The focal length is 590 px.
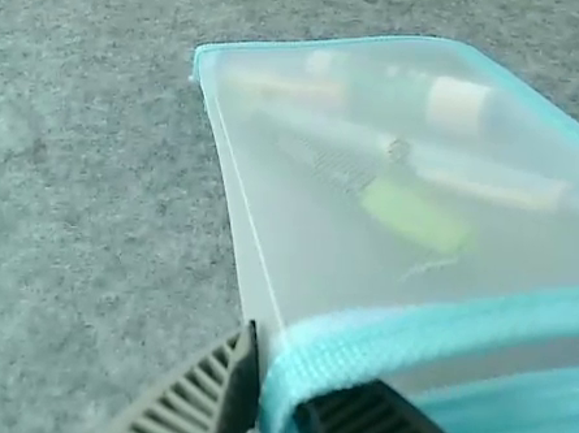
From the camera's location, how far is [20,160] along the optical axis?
9.72 inches

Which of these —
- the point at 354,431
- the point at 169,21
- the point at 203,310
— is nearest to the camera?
the point at 354,431

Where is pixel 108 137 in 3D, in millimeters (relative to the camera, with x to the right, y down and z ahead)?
(-74, -32, 250)

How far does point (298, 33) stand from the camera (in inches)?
10.70

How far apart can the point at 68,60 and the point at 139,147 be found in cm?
6.1

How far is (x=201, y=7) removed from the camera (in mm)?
282

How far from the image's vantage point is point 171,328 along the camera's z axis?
205mm

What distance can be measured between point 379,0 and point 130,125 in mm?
123

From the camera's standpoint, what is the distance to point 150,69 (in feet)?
0.875

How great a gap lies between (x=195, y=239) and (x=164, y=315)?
1.22 inches

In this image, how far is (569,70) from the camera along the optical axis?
0.247 m

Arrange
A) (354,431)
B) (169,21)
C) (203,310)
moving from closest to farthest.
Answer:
(354,431) → (203,310) → (169,21)

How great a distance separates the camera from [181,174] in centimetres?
23.8

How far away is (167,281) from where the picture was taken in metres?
0.214

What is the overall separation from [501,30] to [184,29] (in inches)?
5.56

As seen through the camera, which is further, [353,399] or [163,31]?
[163,31]

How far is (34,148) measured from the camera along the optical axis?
24.9 centimetres

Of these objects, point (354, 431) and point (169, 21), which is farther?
point (169, 21)

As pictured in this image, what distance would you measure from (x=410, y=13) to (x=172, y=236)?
0.486ft

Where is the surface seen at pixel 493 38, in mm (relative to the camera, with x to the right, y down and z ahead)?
(89, -78, 258)

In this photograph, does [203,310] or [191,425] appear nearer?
[191,425]

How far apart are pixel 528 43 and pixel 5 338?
236mm

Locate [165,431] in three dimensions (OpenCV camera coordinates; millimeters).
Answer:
(-20, 34, 93)
